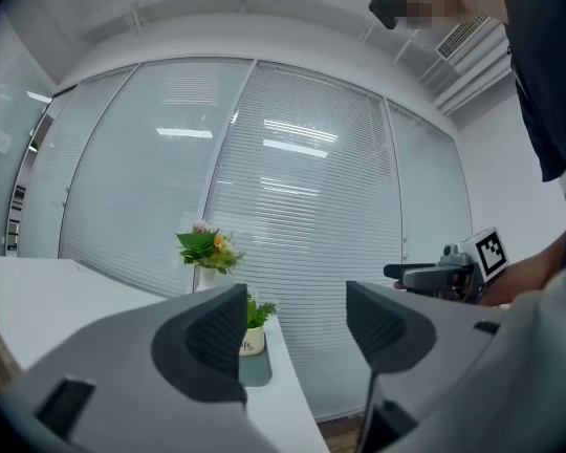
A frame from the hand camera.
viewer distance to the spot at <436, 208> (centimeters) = 76.8
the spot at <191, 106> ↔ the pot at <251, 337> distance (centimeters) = 103.6
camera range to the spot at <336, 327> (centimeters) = 64.7
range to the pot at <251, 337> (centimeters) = 34.9
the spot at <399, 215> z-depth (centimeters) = 73.4
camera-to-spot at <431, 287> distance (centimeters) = 14.4
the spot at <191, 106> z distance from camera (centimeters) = 64.9
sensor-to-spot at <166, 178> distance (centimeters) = 61.6
